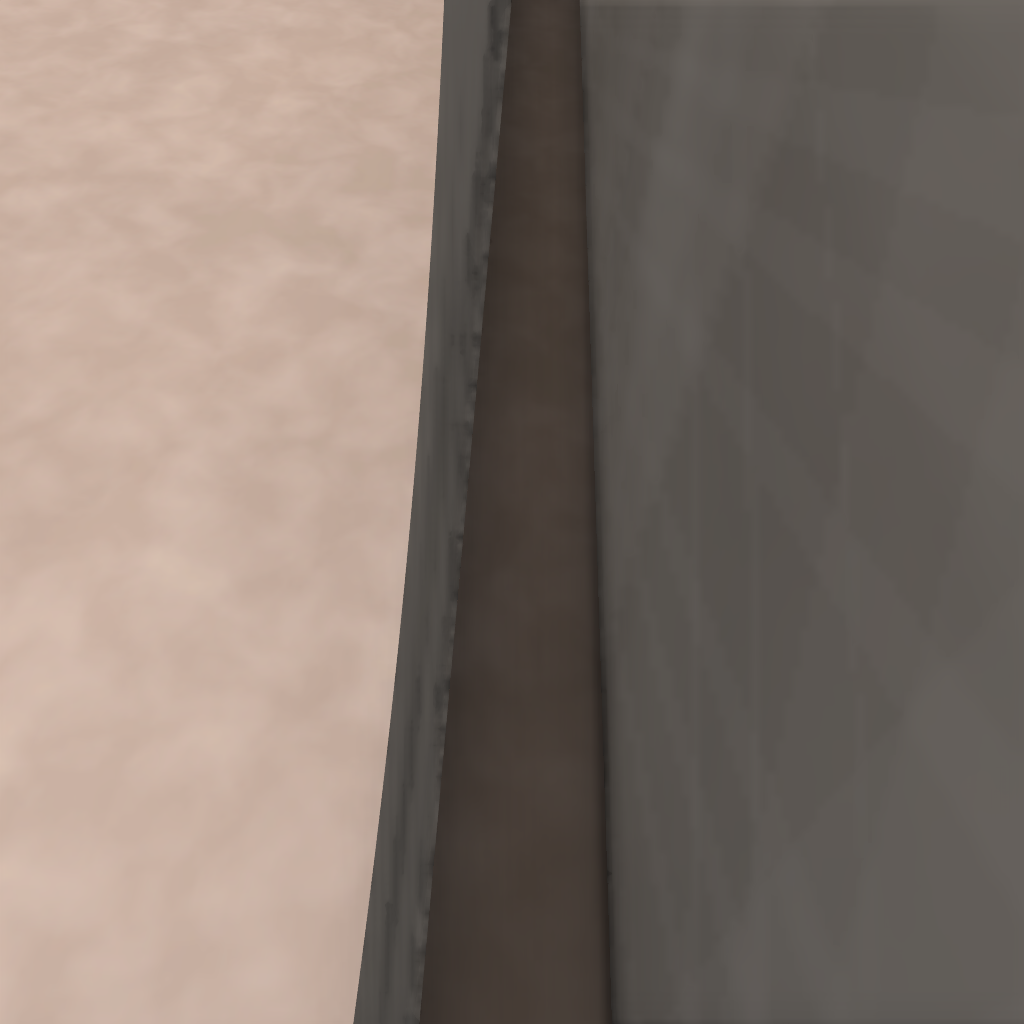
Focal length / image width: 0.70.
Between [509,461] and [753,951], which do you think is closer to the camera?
[753,951]

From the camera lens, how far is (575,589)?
0.421 meters

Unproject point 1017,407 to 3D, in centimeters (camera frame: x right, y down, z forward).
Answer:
(7.4, -1.5, 10.7)

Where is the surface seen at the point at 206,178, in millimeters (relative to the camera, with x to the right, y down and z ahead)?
(-251, -274, 603)

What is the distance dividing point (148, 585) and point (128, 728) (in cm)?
7.8

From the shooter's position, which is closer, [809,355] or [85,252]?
[809,355]

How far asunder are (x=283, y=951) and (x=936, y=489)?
313mm

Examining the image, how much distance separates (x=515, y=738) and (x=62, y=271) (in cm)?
45.9

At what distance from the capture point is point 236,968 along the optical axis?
11.97 inches

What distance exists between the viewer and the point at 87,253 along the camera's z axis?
0.538 meters

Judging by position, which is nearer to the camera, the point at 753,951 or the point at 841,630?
the point at 841,630

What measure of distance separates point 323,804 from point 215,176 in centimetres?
51.5

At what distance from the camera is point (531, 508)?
449mm

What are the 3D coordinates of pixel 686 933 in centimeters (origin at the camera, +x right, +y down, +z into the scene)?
(5.4, 13.0, 22.6)

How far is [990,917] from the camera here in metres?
0.104

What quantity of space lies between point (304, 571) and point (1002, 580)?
35.7 cm

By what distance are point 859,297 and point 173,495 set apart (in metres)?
0.388

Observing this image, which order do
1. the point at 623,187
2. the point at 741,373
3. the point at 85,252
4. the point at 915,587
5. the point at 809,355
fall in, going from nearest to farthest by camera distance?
the point at 915,587, the point at 809,355, the point at 741,373, the point at 623,187, the point at 85,252

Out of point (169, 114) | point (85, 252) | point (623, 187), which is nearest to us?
point (623, 187)

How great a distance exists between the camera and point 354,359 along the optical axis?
0.505 metres

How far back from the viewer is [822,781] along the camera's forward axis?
153 mm

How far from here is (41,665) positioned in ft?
1.202

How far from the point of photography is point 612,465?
16.22 inches
